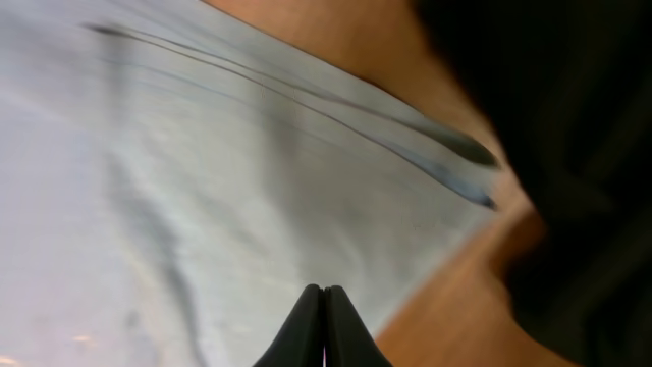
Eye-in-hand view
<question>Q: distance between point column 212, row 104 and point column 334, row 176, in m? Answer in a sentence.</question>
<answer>The distance of point column 212, row 104 from point column 334, row 176 is about 0.058 meters.</answer>
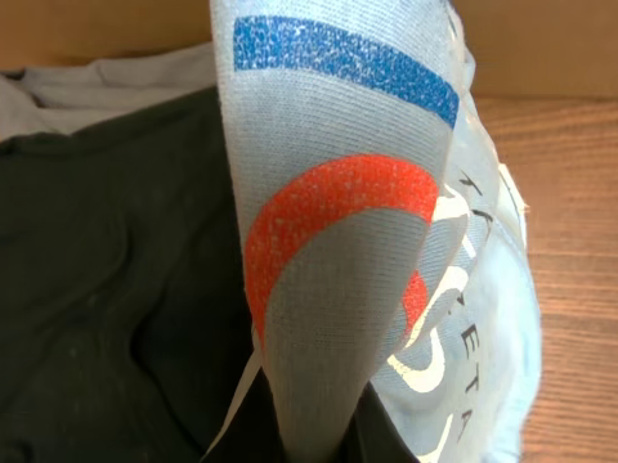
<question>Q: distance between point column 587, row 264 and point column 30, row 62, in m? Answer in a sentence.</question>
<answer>The distance of point column 587, row 264 from point column 30, row 62 is about 0.441 meters.</answer>
